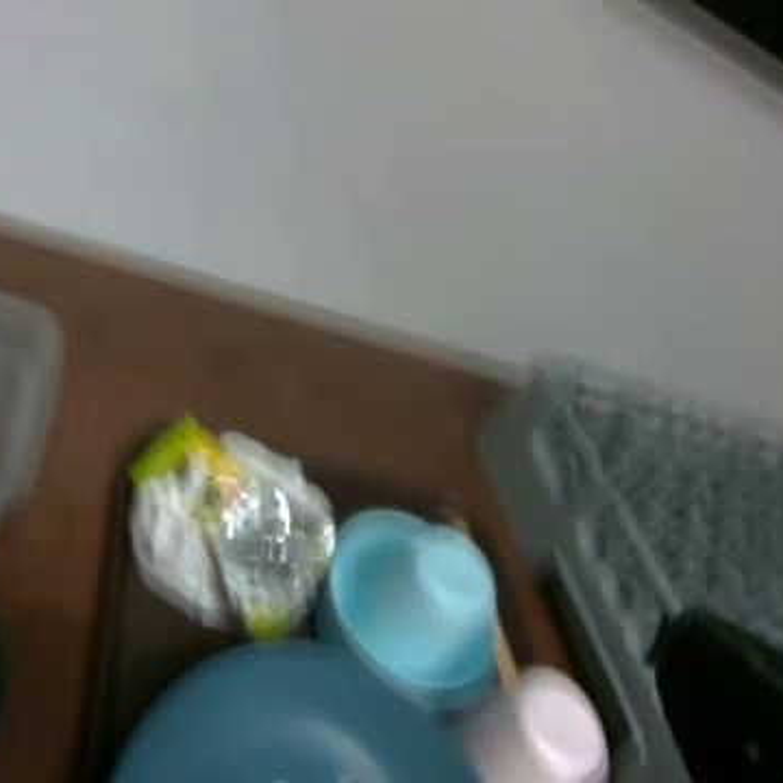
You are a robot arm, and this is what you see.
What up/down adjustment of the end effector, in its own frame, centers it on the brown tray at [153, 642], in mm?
219 down

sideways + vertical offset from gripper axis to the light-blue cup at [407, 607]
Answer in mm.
45 to the right, then 216 down

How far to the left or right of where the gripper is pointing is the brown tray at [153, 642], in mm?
96 to the left

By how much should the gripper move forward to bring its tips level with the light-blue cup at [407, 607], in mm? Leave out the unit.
238

